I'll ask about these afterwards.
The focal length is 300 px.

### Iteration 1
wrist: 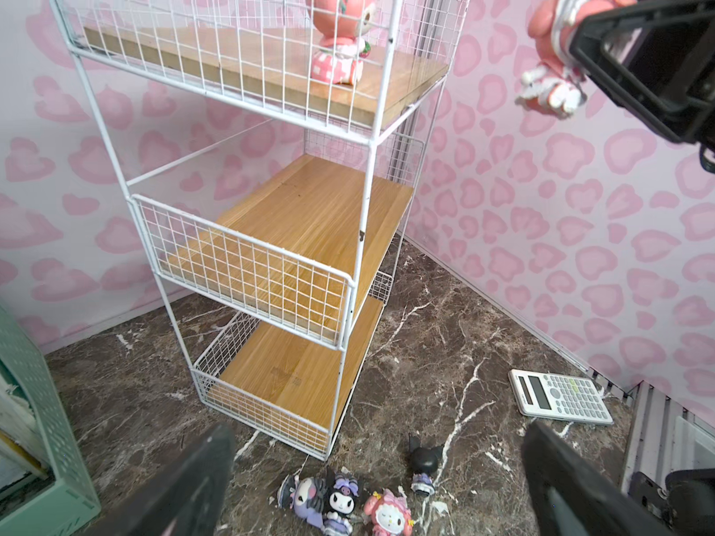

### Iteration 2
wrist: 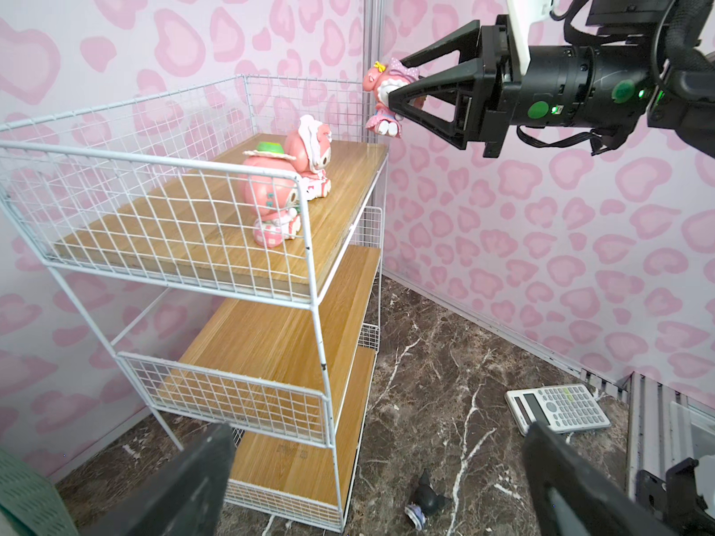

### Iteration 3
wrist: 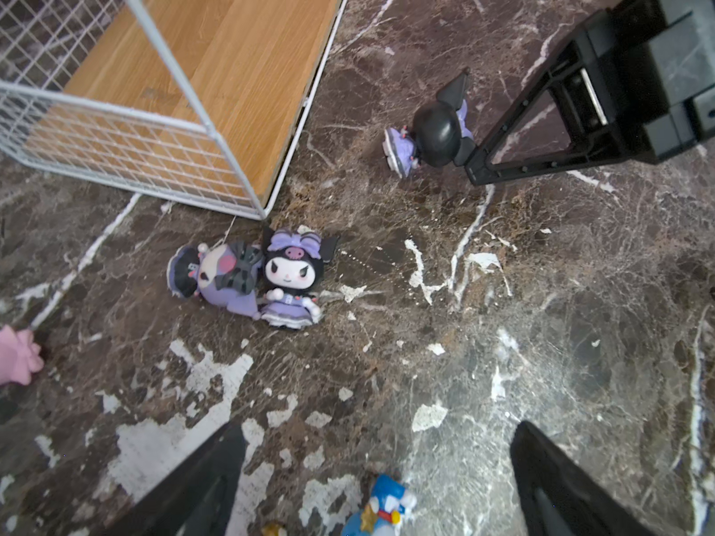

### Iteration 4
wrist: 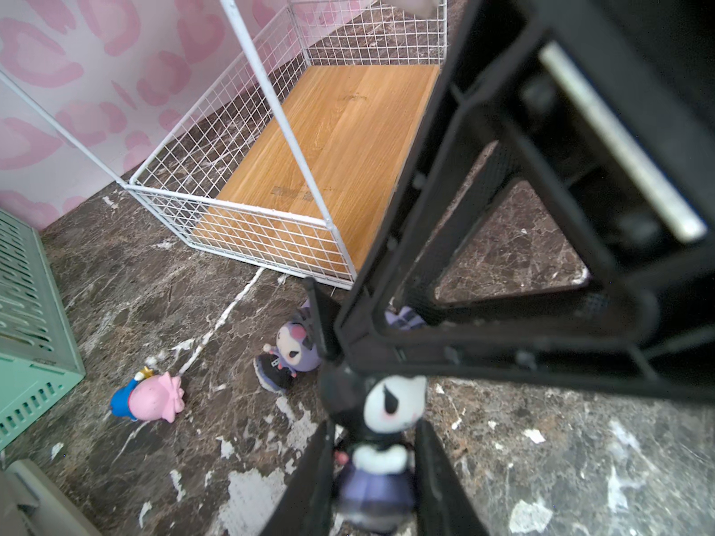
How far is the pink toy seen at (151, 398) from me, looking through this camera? I'd say 225 millimeters.
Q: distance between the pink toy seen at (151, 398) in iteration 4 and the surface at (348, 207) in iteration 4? I'd say 207 millimeters.
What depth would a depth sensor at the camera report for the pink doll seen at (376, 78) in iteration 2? About 276 millimeters from the camera.
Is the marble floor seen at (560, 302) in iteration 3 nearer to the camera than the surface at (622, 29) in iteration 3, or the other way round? I'd say the surface at (622, 29) in iteration 3.
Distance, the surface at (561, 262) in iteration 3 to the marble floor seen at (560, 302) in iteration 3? I'd say 29 millimeters.
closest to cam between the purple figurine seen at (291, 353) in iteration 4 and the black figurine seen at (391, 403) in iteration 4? The closer one is the black figurine.
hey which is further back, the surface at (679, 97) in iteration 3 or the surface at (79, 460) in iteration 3 The surface at (79, 460) in iteration 3 is more distant.
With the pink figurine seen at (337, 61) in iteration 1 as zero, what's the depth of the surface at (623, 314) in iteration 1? 408 millimeters farther.
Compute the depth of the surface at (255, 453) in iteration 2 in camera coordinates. Depth: 499 millimeters.
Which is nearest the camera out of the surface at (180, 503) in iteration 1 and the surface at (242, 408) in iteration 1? The surface at (180, 503) in iteration 1 is in front.
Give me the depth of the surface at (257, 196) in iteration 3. Maybe 222 millimeters.
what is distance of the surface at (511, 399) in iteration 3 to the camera The camera is 185 millimeters from the surface at (511, 399) in iteration 3.
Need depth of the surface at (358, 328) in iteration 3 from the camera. 202 millimeters.
